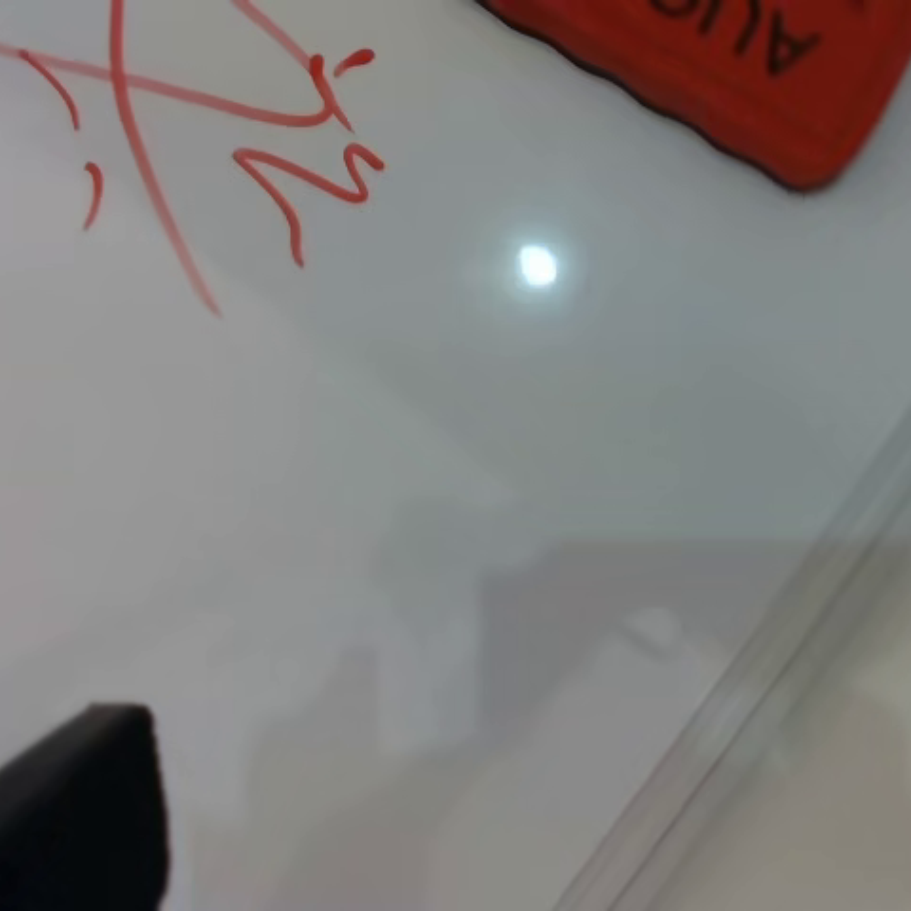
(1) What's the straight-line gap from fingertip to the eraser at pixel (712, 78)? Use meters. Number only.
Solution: 0.180
